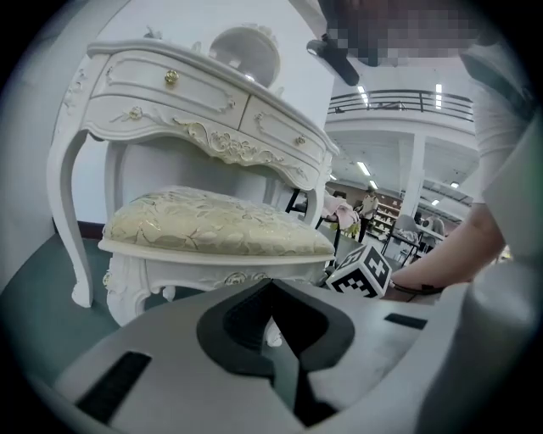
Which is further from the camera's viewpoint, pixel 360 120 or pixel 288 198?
pixel 360 120

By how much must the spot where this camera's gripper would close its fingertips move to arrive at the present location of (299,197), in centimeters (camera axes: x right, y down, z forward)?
(20.3, -19.8, 79.6)

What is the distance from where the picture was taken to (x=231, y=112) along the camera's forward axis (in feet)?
0.898

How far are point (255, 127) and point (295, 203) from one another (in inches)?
25.59

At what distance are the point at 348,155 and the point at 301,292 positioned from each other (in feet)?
18.070

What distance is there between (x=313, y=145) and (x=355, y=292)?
48.4 centimetres

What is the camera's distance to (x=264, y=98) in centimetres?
29.5

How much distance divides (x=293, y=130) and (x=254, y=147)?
156mm

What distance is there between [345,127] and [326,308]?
3.865m

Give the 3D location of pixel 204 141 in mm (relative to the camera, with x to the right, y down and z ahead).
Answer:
(-159, -189, 267)

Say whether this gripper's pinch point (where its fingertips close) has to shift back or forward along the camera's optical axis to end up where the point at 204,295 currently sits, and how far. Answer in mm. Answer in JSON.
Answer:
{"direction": "back", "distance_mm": 36}

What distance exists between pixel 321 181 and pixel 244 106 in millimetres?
462

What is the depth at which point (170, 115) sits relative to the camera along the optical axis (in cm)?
19.4

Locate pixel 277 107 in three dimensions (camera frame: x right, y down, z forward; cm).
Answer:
(2.5, -34.5, 32.5)

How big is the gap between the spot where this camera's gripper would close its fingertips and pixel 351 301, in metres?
0.063

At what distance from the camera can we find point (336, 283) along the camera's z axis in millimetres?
176

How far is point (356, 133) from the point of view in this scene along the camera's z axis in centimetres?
251.1

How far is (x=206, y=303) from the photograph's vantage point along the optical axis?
0.064 meters

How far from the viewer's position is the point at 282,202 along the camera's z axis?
949mm

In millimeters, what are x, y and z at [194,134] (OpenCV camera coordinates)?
(-177, -198, 246)

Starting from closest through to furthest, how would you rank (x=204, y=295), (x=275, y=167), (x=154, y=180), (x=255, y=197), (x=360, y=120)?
(x=204, y=295) < (x=275, y=167) < (x=154, y=180) < (x=255, y=197) < (x=360, y=120)

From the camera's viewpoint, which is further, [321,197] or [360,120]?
[360,120]

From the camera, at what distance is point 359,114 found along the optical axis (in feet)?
7.187

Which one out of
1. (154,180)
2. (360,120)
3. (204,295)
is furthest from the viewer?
(360,120)

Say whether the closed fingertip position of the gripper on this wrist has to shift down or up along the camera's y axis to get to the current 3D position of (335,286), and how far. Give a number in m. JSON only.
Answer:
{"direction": "down", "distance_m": 0.057}

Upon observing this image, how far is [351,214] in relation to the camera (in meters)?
0.661

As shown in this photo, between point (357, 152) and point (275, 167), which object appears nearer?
point (275, 167)
